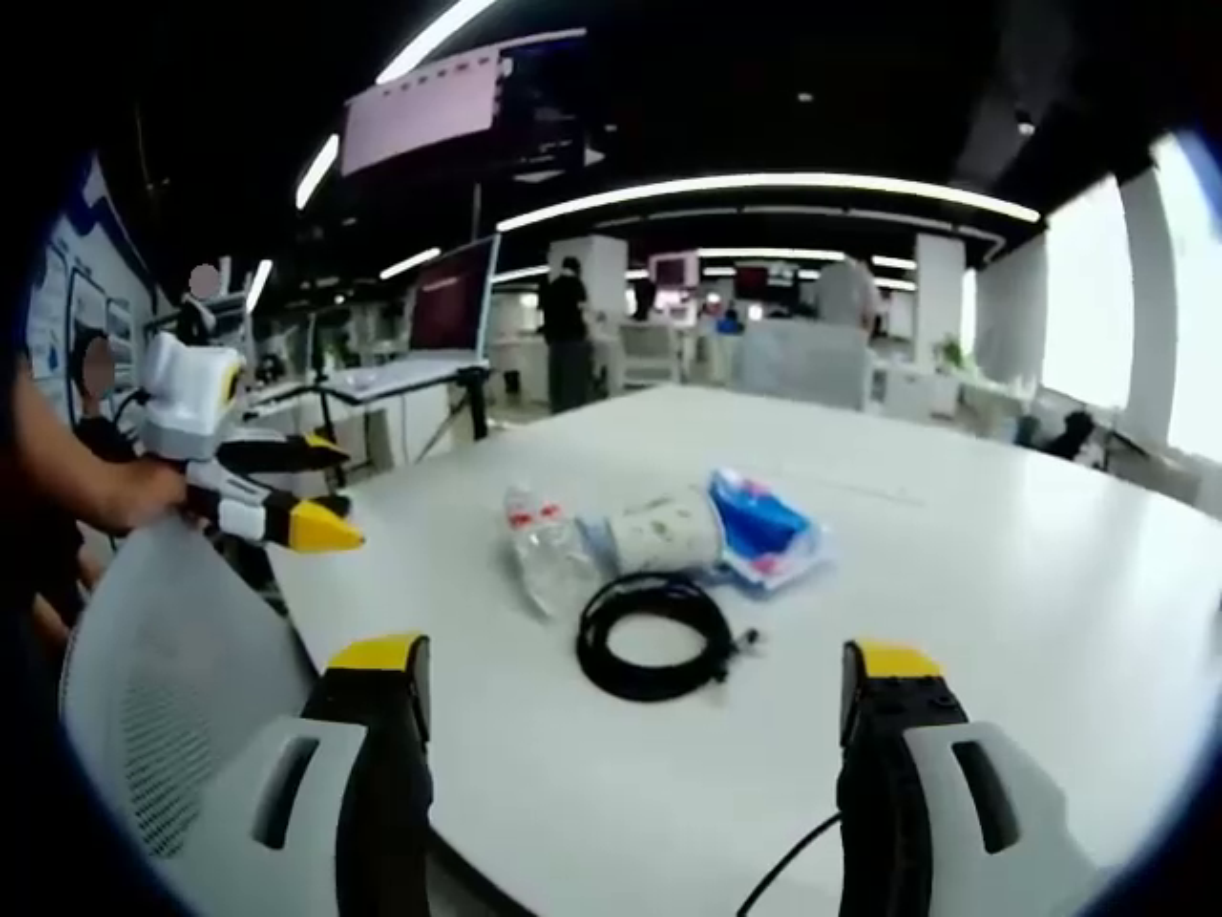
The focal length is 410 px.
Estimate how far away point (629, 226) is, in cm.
544.9
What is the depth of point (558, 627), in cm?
28.5
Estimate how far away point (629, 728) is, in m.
0.20
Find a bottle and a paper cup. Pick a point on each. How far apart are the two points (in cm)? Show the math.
Bottle: at (562, 577), depth ≈ 30.7 cm
Paper cup: at (673, 533), depth ≈ 30.5 cm
Offset across the image ≈ 9.3 cm
Depth offset = 30.7 - 30.5 = 0.2 cm
Distance = √(offset across the image² + depth offset²) = √(9.3² + 0.2²) = 9.3 cm
